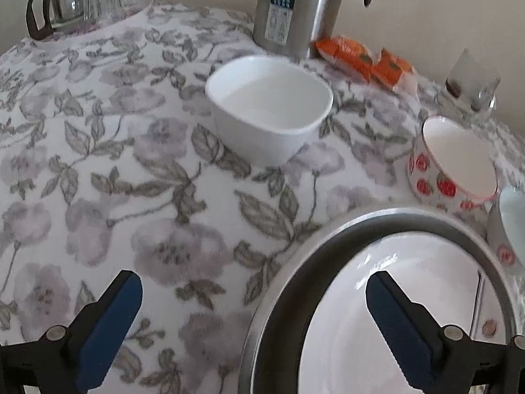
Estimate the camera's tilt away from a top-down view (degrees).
around 33 deg
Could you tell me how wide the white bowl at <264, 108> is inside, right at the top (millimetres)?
around 106 mm
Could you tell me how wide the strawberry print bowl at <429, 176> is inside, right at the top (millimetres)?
around 106 mm
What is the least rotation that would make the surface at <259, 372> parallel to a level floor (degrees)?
around 2 deg
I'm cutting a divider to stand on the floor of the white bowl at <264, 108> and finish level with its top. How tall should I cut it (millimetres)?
around 57 mm
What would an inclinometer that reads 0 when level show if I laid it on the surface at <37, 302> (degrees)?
around 0 deg
